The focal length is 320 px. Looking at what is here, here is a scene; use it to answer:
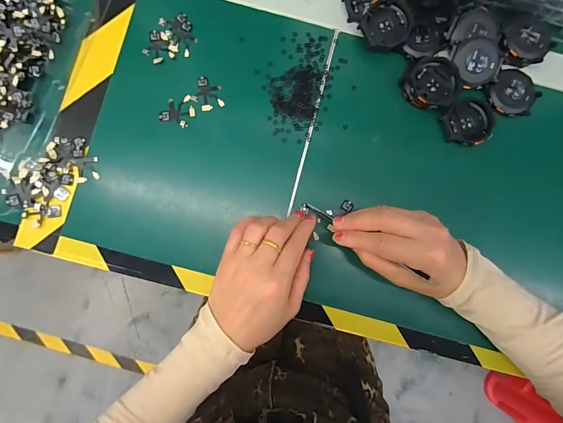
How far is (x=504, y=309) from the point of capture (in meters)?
0.257

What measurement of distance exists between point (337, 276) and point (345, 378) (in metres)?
0.221

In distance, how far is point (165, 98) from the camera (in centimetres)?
33.1

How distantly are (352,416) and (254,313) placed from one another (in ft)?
0.837

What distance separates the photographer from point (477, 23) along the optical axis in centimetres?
31.2

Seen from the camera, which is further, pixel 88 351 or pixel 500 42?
pixel 88 351

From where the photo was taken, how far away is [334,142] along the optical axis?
1.064 ft

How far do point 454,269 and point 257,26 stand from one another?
0.306 metres

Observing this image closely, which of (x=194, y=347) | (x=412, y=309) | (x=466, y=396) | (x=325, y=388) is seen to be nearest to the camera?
(x=194, y=347)

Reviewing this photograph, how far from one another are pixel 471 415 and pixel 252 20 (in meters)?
1.336

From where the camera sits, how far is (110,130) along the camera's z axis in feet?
1.076

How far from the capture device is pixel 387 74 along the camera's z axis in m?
0.328

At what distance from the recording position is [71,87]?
33.2 cm

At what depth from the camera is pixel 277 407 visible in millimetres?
387

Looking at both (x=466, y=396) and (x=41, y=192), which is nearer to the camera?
(x=41, y=192)

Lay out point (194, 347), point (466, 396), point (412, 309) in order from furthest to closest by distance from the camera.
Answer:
1. point (466, 396)
2. point (412, 309)
3. point (194, 347)

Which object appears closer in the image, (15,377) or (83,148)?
(83,148)

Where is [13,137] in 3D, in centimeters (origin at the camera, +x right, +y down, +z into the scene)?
(-26.0, -7.3, 32.4)

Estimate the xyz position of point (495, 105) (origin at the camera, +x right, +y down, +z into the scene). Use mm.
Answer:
(225, -111, 319)

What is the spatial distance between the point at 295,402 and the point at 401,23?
454 millimetres

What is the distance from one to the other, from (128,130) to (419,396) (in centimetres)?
118.1

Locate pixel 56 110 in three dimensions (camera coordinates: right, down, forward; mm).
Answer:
(-224, -101, 330)

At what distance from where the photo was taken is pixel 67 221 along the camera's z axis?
323mm
